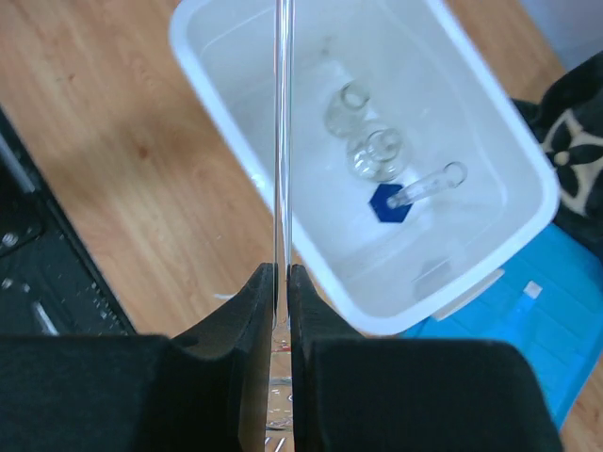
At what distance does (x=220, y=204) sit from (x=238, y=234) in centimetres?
4.3

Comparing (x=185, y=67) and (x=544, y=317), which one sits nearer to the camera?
(x=185, y=67)

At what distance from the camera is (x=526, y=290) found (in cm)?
48.8

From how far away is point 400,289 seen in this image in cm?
34.4

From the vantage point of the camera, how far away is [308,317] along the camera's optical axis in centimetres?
8.9

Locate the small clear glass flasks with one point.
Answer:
(368,141)

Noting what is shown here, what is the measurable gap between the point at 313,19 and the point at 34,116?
356 mm

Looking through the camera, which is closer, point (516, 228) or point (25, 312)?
point (516, 228)

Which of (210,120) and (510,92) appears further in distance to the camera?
(510,92)

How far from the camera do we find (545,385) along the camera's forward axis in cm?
47.8

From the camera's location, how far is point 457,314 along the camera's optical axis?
1.557ft

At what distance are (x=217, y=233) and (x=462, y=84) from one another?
315mm

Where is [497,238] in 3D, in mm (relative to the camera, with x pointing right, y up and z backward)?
(179, -13, -327)

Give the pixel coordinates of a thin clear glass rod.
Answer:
[281,132]

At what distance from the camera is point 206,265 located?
451 millimetres

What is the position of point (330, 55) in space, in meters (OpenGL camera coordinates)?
(0.043, 0.228, -0.493)

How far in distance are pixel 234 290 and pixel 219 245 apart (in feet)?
0.193

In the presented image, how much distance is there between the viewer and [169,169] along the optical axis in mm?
458

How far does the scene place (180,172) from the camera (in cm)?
45.9
